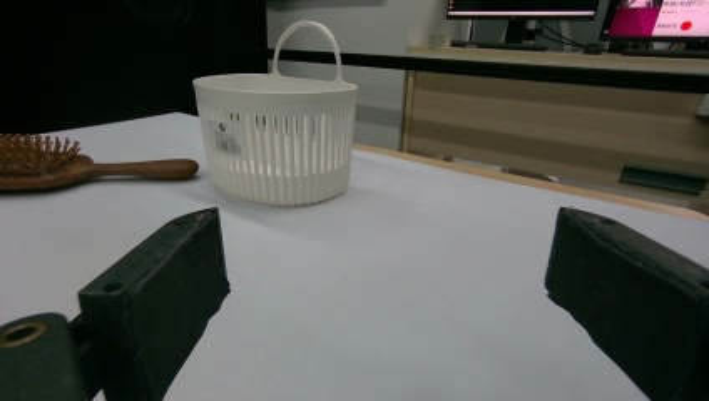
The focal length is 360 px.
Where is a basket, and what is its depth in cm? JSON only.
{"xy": [276, 137], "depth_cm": 29.6}
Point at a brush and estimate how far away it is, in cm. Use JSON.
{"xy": [74, 167], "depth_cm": 35.7}
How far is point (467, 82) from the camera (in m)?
1.357
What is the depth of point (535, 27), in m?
1.703
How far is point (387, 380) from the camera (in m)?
0.164
